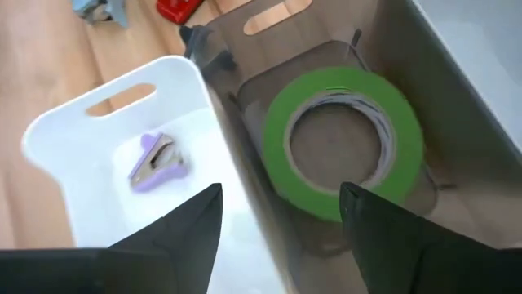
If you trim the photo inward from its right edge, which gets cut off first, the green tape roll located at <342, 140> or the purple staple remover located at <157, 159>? the green tape roll
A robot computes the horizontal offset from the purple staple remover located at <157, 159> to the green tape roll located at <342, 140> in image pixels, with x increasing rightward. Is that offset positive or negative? positive
